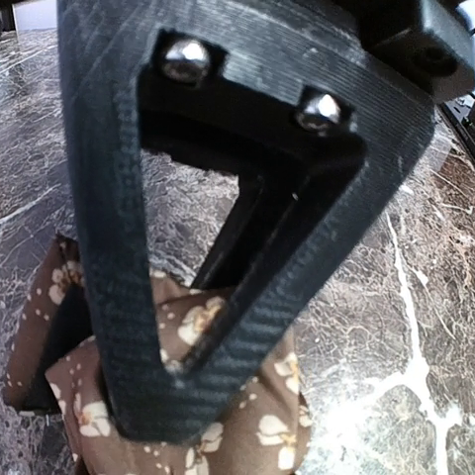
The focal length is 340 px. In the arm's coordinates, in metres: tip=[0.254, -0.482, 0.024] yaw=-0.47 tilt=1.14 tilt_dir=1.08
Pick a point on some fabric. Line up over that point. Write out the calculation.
Fabric: at (259, 435)
Where the gripper would land: (198, 419)
Error right in the picture ≈ 0.009 m
Error up in the picture ≈ -0.012 m
Picture right, in the arm's axes = (cos(yaw), sin(yaw)) = (cos(-0.47), sin(-0.47)) = (0.892, -0.453)
Picture up, in the arm's axes = (-sin(yaw), cos(yaw)) = (0.453, 0.892)
Move = error right × picture right + error up × picture up = 0.009 × (0.892, -0.453) + (-0.012) × (0.453, 0.892) = (0.003, -0.015) m
Goal = tip + move = (0.254, -0.482) + (0.003, -0.015) = (0.257, -0.497) m
Length of the move = √(0.003² + (-0.015)²) = 0.015 m
Lined up already (within 0.02 m)? 0.015 < 0.02, so yes
